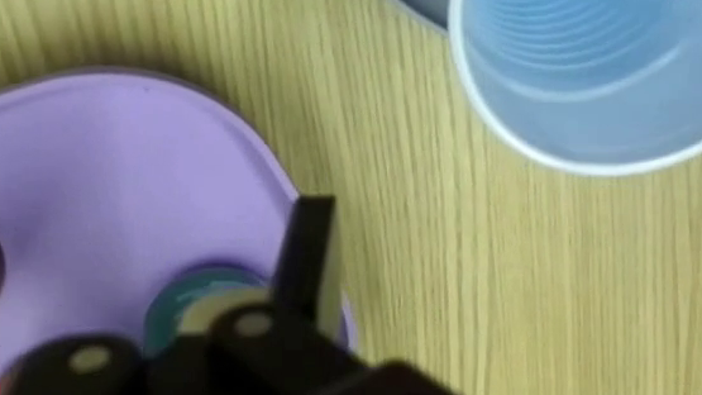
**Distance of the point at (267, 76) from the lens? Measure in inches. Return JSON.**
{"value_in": 13.1}

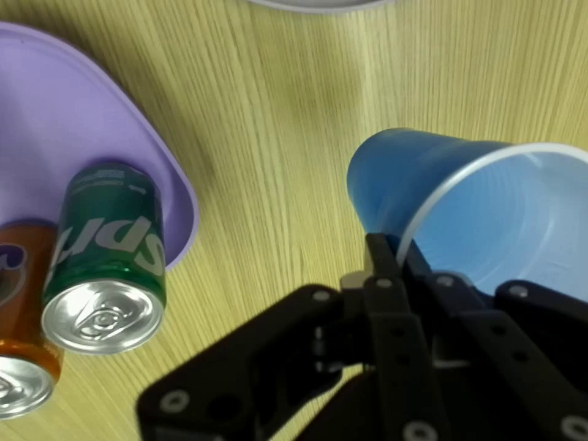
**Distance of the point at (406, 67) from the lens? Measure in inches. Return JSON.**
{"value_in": 11.7}

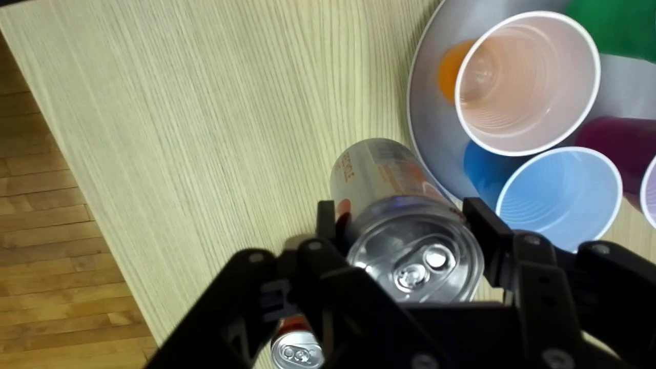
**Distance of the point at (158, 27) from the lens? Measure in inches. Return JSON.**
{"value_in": 13.3}

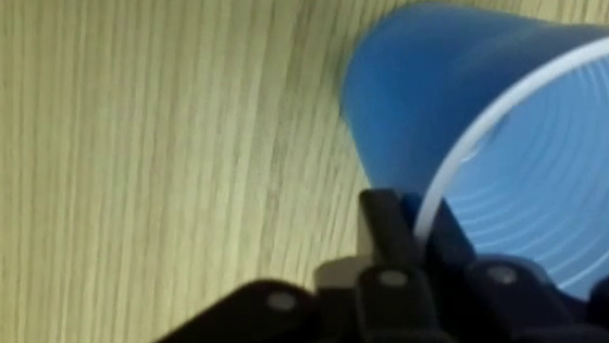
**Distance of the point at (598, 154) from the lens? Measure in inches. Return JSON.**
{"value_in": 8.7}

